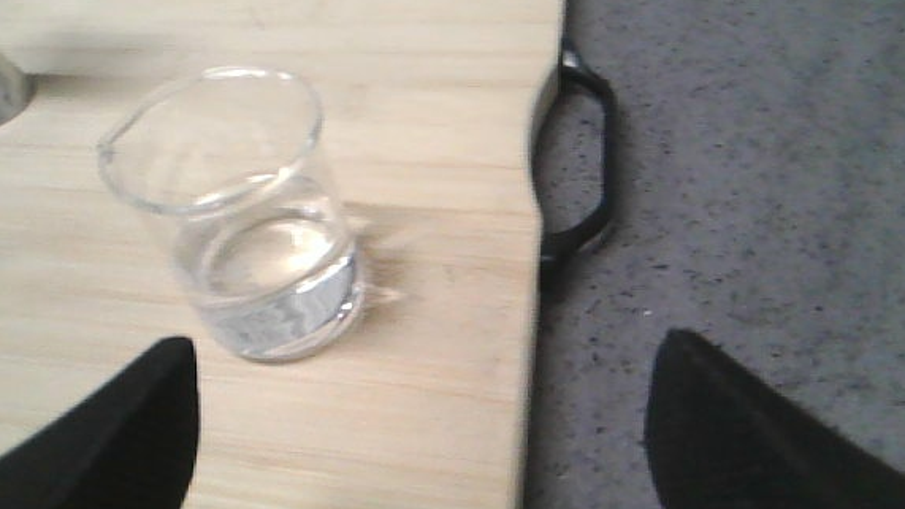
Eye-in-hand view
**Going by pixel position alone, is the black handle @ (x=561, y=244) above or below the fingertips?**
above

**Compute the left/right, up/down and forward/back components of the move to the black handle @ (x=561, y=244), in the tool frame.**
right 37 millimetres, down 25 millimetres, forward 101 millimetres

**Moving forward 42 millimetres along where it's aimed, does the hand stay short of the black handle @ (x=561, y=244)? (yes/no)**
yes

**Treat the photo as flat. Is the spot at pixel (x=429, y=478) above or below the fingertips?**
below

